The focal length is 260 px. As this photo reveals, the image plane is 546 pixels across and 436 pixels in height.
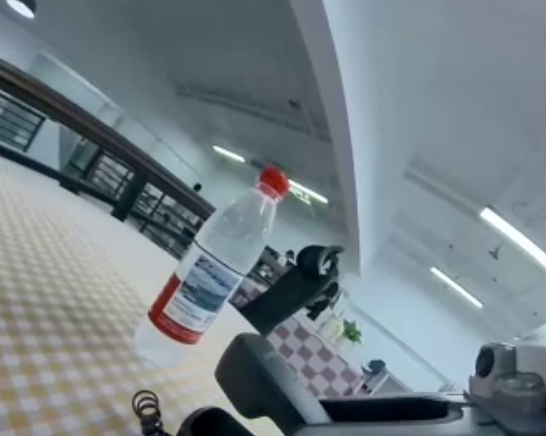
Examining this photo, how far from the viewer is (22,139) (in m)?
4.457

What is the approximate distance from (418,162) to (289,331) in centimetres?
368.0

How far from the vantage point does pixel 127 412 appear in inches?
5.40

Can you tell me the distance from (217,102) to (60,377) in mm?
6596

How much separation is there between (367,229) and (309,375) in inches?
134.37

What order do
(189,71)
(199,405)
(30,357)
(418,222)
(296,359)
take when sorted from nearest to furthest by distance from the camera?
(30,357) < (199,405) < (296,359) < (418,222) < (189,71)

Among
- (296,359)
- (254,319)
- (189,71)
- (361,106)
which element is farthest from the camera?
(189,71)

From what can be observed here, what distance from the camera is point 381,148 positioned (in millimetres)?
2988

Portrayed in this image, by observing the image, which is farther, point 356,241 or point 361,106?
point 356,241

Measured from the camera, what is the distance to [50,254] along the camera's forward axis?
27.9 centimetres

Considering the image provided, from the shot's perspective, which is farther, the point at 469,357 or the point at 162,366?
the point at 469,357

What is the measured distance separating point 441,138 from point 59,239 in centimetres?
408.6

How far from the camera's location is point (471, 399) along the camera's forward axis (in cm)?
11.3

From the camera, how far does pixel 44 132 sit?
453.3 cm

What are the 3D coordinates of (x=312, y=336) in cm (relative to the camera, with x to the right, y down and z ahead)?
(23.4, 64.3, 136.7)

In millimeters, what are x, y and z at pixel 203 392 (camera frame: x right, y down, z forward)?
(-70, 175, 223)

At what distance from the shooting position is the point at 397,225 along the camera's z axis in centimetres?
571.9

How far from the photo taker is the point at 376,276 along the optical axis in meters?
5.995

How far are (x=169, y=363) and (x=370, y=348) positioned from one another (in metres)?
6.372

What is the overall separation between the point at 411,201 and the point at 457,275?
6.912 feet

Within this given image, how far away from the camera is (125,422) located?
126 mm

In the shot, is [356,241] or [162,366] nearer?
[162,366]

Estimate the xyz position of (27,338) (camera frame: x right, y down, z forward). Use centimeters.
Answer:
(-18.3, 7.5, 13.5)
